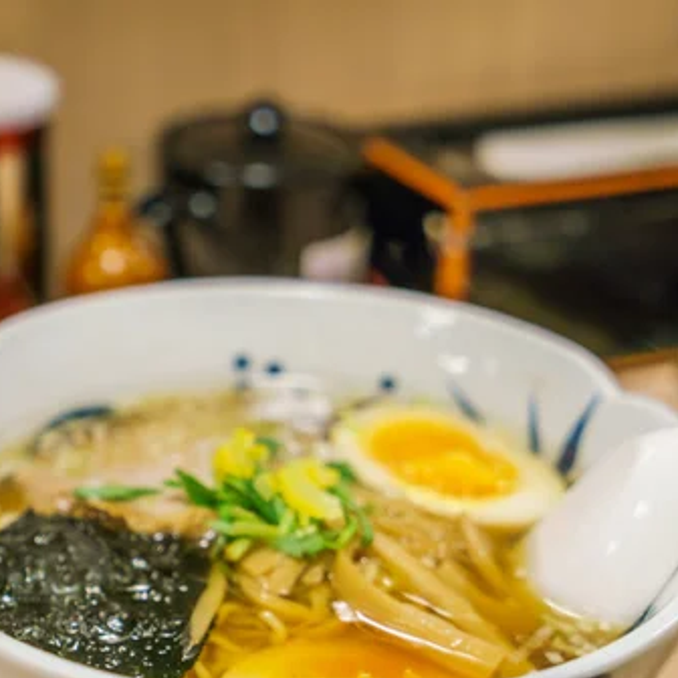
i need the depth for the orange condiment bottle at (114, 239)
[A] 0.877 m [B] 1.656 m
A
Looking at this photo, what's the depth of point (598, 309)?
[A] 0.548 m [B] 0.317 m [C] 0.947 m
C
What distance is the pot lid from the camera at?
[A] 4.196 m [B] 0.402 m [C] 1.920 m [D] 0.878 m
D
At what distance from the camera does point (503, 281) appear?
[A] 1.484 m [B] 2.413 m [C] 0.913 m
C
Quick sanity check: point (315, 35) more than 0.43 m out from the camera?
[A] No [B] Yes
B
